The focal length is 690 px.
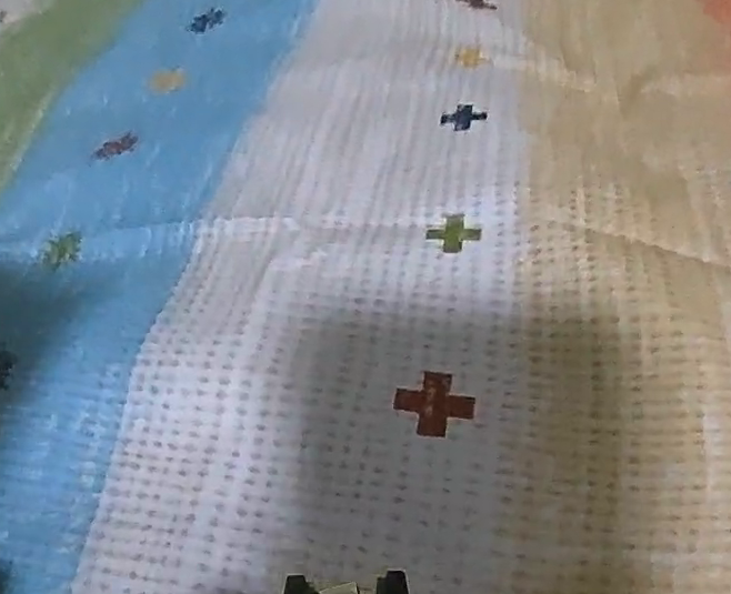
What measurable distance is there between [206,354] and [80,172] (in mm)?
127

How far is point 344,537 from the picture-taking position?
0.150m

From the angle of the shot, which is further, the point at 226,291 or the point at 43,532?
the point at 226,291

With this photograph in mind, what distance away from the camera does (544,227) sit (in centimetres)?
20.5

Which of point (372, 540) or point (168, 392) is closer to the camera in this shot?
point (372, 540)

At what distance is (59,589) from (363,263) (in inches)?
4.92

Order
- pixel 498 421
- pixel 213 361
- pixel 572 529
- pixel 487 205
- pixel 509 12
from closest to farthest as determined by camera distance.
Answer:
pixel 572 529
pixel 498 421
pixel 213 361
pixel 487 205
pixel 509 12

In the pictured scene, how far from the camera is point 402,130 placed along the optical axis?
0.247 metres

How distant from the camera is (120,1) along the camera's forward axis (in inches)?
15.13

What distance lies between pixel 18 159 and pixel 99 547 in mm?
203

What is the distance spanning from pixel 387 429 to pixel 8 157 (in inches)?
9.14

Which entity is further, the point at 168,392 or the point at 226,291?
the point at 226,291

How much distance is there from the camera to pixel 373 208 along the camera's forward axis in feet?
0.722

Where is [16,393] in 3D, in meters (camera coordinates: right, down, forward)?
(-0.109, 0.026, 0.192)

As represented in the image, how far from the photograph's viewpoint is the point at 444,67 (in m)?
0.276

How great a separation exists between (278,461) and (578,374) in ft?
0.263

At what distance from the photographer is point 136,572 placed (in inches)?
5.90

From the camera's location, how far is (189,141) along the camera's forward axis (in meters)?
0.264

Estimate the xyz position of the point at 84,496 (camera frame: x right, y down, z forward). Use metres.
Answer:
(-0.075, 0.051, 0.166)

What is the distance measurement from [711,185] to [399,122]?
11.4 cm

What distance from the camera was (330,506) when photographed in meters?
0.155

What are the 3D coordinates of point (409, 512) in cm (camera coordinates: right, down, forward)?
(1.0, 5.0, 15.3)

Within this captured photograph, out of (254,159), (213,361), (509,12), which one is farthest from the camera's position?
(509,12)
